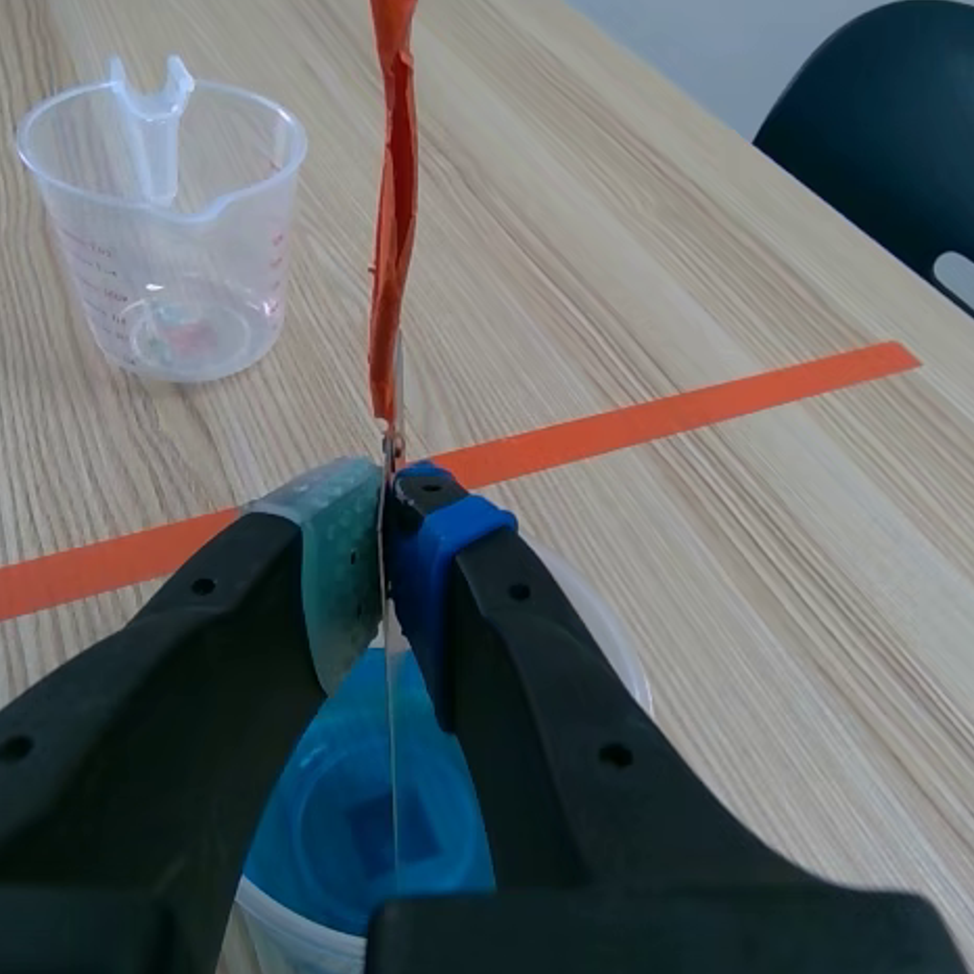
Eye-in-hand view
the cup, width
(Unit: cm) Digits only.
8.7

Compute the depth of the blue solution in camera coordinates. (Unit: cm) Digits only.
21.9

